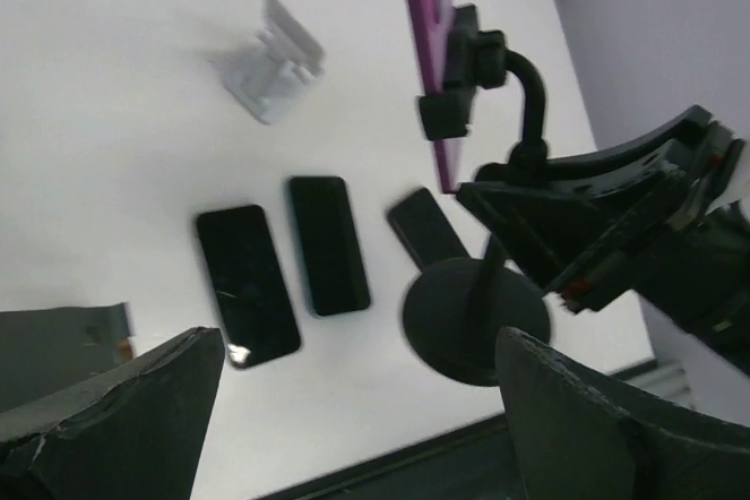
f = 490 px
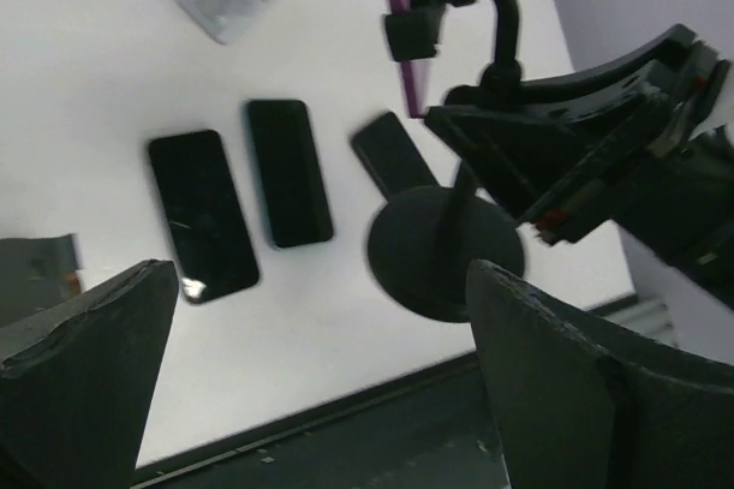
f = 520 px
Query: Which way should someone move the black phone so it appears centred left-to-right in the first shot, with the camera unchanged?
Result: right
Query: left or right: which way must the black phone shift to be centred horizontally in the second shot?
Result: right
